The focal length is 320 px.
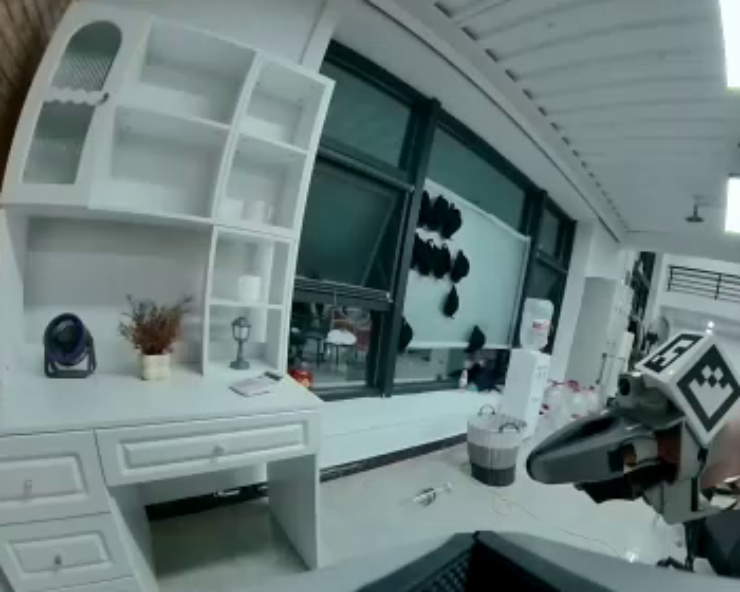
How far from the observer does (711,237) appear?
289.2 cm

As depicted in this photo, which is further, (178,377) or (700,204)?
(700,204)

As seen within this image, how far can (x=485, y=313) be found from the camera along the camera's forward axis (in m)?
2.963

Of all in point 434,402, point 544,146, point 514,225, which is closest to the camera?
point 434,402

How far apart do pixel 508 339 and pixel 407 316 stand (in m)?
1.441

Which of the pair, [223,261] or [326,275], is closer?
[223,261]

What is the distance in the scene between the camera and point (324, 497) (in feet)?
5.037

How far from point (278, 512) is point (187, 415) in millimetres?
899

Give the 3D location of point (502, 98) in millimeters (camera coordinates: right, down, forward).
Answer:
(895, -1565, 2238)

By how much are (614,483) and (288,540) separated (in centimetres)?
148.1

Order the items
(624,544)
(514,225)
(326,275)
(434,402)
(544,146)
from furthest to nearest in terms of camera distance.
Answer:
(514,225) → (544,146) → (434,402) → (326,275) → (624,544)

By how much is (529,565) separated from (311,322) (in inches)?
83.60

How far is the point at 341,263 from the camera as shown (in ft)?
7.097

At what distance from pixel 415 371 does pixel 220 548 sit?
1861 millimetres

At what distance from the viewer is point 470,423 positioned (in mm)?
1878

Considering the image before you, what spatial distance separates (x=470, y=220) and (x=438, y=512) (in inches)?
91.98

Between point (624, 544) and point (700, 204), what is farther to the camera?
point (700, 204)

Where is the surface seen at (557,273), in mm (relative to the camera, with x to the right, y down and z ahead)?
(2312, -383, 3642)

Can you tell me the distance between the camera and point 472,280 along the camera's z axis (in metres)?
2.832

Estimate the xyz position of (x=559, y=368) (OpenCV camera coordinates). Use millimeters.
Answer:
(2357, 842, 3459)

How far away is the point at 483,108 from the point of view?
2338 mm

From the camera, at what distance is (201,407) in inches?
32.14

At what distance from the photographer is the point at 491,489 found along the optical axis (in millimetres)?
1656
